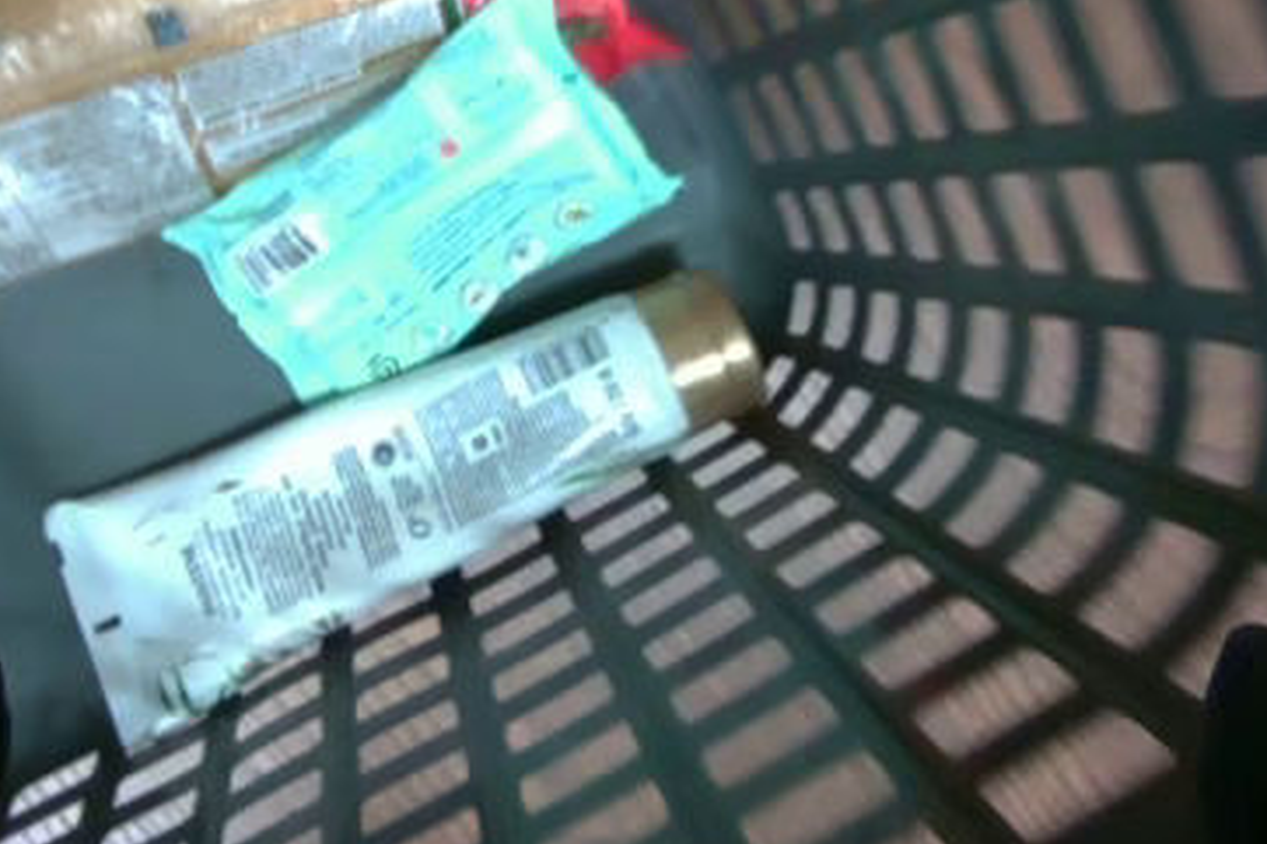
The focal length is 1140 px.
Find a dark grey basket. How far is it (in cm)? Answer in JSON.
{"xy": [1153, 225], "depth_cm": 20.2}
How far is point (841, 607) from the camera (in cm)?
24.0
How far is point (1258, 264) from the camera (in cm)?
18.3
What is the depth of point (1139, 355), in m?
0.217
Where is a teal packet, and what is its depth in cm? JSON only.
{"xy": [365, 246], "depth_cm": 32.8}
